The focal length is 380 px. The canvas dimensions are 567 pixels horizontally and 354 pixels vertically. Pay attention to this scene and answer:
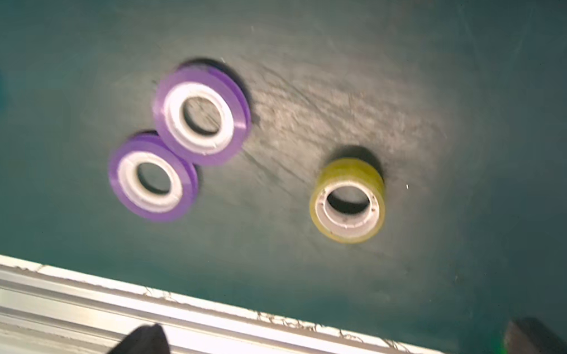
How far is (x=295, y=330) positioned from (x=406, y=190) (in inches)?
5.33

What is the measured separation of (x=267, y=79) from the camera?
0.662 ft

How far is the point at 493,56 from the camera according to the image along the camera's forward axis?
169 millimetres

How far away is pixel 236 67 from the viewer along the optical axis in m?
0.20

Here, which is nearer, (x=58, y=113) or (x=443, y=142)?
(x=443, y=142)

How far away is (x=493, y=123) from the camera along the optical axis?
184 millimetres

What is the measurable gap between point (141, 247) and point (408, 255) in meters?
0.18

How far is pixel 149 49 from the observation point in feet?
0.69

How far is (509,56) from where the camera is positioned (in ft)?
0.55

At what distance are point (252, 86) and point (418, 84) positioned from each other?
0.290 feet

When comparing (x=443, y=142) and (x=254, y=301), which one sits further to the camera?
(x=254, y=301)

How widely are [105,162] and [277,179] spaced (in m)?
0.11

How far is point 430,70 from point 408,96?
0.055ft

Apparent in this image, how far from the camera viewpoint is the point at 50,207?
280 mm

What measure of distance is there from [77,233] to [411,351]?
0.816 feet

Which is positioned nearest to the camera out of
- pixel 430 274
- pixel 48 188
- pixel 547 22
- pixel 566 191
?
pixel 547 22

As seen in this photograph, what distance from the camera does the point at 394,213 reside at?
22.2 cm

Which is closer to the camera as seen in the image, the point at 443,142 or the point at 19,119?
the point at 443,142

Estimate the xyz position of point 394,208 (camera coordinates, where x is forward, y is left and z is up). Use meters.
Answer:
(0.221, -0.068, -0.017)

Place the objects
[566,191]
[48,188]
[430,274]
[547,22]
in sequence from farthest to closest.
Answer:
[48,188] → [430,274] → [566,191] → [547,22]

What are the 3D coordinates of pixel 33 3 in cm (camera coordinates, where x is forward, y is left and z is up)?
(21.3, 13.2, 8.8)

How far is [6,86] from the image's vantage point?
0.24 metres

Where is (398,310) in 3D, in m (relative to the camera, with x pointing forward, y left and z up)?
(0.256, -0.080, -0.084)
